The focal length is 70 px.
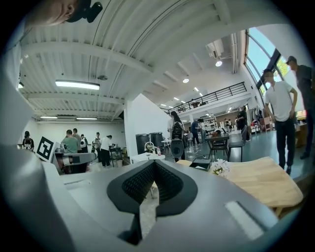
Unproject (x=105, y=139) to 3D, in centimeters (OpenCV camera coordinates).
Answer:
(-249.0, 71.6, 321.1)

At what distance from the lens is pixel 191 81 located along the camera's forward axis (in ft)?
19.476

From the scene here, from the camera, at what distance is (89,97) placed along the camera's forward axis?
205.3cm

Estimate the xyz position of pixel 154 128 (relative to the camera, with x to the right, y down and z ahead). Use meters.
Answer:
(-0.127, 0.237, 4.084)

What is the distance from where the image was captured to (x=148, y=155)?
1.520m

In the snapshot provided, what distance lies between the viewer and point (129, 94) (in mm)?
2430

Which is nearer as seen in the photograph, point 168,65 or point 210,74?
point 168,65

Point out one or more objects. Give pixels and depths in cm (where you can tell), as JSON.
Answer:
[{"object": "flowers", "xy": [217, 168], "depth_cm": 49.0}, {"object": "table", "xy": [261, 180]}, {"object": "box", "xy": [201, 163], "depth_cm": 82.6}]

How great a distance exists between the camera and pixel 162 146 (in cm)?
354.6

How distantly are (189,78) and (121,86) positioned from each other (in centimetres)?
640.3

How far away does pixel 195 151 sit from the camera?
9.302 ft

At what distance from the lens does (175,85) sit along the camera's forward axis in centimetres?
703.6

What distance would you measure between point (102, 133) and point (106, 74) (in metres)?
4.042

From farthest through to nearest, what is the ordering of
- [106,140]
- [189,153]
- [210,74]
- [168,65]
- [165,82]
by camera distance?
[165,82]
[210,74]
[106,140]
[189,153]
[168,65]

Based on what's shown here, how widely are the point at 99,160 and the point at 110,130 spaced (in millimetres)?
2061

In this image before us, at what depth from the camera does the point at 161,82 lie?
22.471 feet

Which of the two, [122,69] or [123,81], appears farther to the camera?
[123,81]

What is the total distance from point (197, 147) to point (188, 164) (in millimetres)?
2805
